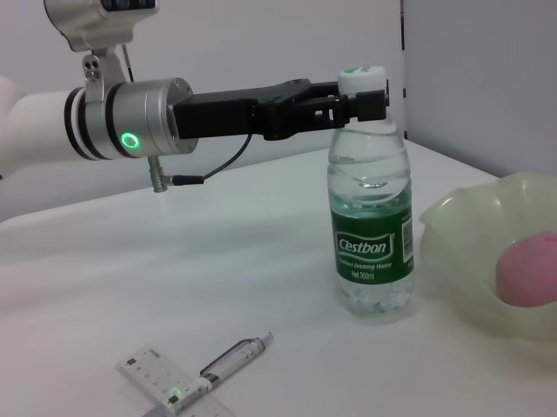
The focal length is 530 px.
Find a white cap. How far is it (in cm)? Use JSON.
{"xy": [361, 77], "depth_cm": 33.8}
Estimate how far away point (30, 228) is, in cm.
66.3
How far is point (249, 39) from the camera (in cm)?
74.0
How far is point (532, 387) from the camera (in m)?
0.33
